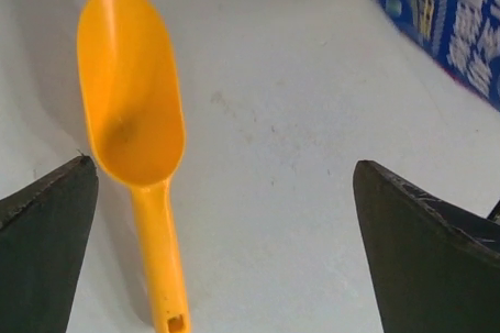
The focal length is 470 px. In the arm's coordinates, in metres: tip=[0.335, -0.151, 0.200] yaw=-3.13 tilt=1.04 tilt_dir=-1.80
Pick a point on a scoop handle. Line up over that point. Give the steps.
Scoop handle: at (150, 197)
Where the gripper would land: (128, 168)
Gap right in the image ≈ 0.013 m
Gap up in the image ≈ -0.018 m
Image right, in the arm's axes = (cos(yaw), sin(yaw)) = (cos(-3.13), sin(-3.13)) = (-1.000, -0.012)
Image up, in the arm's axes = (-sin(yaw), cos(yaw)) = (0.012, -1.000)
Move = gap right · image right + gap up · image up = 0.013 · (-1.000, -0.012) + (-0.018) · (0.012, -1.000) = (-0.013, 0.018) m
Goal = tip + move = (0.335, -0.151) + (-0.013, 0.018) = (0.322, -0.133) m
Length of the move = √((-0.013)² + 0.018²) = 0.022 m
Already lined up (within 0.02 m)? 0.022 ≥ 0.02, so no
